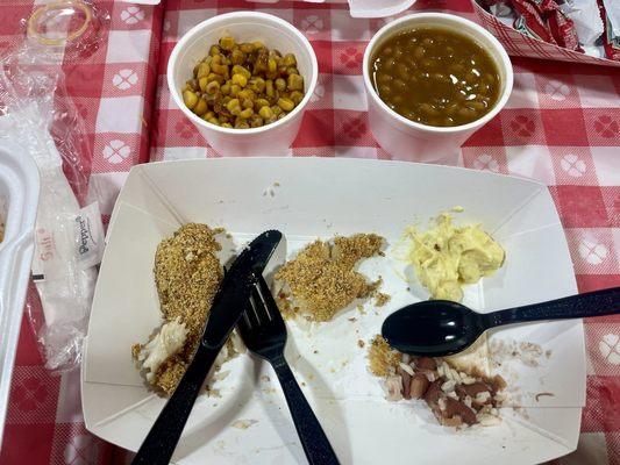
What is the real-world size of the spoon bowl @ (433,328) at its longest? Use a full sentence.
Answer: The length of the spoon bowl @ (433,328) is about 5.6 centimeters.
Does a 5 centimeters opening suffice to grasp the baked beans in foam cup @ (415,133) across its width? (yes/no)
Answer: no
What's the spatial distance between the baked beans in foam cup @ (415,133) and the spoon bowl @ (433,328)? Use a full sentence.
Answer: The real-world distance between the baked beans in foam cup @ (415,133) and the spoon bowl @ (433,328) is approximately 10.6 centimeters.
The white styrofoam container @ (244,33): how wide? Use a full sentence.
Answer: Edge to edge, the white styrofoam container @ (244,33) spans 8.4 centimeters.
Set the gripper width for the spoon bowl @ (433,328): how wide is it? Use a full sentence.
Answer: Width-wise, the spoon bowl @ (433,328) comes in at 3.0 centimeters.
